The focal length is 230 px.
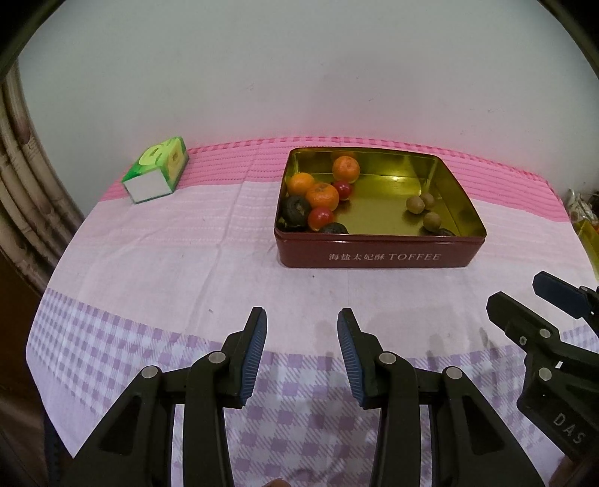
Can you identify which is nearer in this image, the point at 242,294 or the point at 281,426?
the point at 281,426

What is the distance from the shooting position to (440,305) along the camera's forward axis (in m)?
0.205

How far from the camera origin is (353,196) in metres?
0.314

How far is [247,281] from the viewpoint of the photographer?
24.0cm

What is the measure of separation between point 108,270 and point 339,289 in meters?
0.337

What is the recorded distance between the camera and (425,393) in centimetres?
6.2

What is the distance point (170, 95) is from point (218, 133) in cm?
15.6

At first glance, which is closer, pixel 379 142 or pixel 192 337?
pixel 192 337

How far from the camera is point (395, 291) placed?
0.722 feet

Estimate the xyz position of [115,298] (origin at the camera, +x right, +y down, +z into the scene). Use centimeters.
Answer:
(-25.1, 6.0, 23.2)

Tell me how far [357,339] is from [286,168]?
0.804ft

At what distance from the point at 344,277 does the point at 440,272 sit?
0.113 metres

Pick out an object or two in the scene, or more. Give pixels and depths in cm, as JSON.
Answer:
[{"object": "green box", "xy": [157, 172], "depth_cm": 32.2}]

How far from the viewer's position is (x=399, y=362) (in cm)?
7.4

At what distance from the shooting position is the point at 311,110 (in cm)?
38.8

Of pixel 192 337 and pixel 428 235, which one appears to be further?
pixel 428 235

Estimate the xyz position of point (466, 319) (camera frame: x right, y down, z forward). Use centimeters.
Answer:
(17.3, 6.9, 19.0)

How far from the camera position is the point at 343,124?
0.403 metres
